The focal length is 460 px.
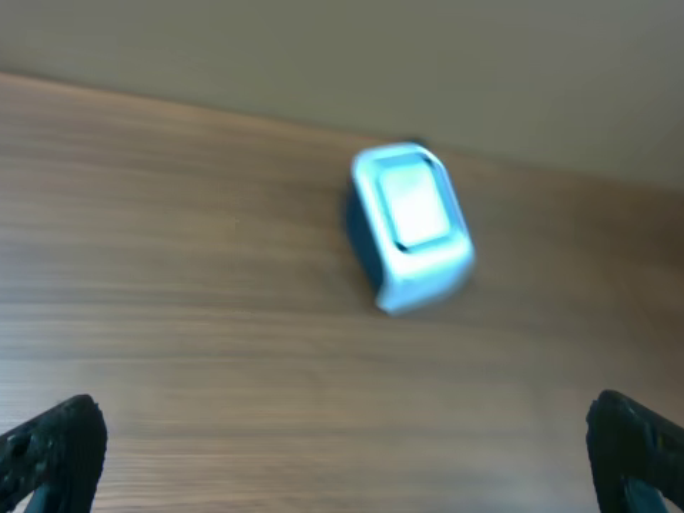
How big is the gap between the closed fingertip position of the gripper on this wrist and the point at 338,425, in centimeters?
27.9

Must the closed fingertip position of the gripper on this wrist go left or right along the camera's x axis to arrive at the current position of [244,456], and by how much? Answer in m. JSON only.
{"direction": "left", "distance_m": 0.069}

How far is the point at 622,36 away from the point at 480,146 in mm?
178

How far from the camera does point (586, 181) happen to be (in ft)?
2.023

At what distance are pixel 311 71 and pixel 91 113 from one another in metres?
0.219

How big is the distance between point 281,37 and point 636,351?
0.481m

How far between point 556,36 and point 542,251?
0.733 feet

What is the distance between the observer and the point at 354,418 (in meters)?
0.364

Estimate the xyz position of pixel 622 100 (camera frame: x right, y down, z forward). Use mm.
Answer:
(314, -175, 511)

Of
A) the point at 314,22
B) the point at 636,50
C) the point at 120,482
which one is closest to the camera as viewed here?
the point at 120,482

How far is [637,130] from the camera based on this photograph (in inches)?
21.74

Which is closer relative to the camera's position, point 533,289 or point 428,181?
point 428,181

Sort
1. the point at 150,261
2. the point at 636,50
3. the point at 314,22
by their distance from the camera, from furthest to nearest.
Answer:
the point at 636,50 → the point at 314,22 → the point at 150,261

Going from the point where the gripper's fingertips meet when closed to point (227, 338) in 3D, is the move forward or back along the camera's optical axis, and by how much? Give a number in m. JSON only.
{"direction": "forward", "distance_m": 0.275}

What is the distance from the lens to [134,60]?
0.447 metres

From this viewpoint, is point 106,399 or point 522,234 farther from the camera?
point 522,234

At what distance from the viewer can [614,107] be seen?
1.704ft

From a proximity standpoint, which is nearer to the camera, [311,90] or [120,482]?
[120,482]

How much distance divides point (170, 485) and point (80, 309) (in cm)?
14.7

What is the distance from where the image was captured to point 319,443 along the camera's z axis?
34.6 centimetres

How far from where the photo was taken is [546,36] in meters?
0.440

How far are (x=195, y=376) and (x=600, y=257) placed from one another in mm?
471

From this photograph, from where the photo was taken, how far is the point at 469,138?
1.822 feet

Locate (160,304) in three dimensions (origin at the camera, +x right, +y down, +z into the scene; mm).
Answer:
(-145, 38, 370)

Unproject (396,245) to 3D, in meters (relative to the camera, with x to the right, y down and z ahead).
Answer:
(0.045, -0.009, 0.381)

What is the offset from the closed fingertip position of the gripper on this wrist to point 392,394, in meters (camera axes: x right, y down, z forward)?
(0.042, 0.080, 0.287)

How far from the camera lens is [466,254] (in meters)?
0.410
